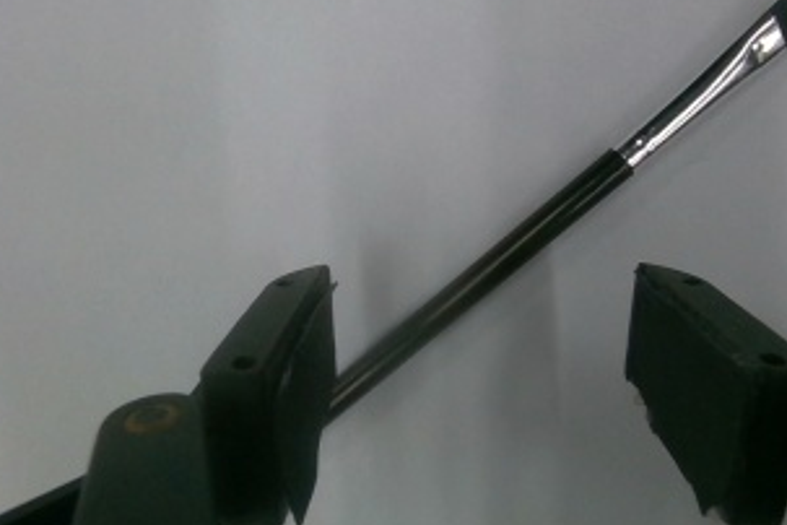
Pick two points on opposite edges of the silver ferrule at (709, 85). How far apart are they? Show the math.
Actual span ≈ 4.2 cm
Opposite edges: (626, 156), (777, 30)
Span in pixels = √((777 − 626)² + (156 − 30)²) = 197 px
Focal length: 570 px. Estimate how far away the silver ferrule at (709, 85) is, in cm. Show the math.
Distance from the camera = focal length × actual span / span in pixels = 570 × 4.2 / 197 = 12.2 cm
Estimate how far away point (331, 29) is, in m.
0.126
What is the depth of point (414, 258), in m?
0.130
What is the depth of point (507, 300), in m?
0.130
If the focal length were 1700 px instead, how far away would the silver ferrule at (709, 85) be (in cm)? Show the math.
Distance from the camera = focal length × actual span / span in pixels = 1700 × 4.2 / 197 = 36.2 cm
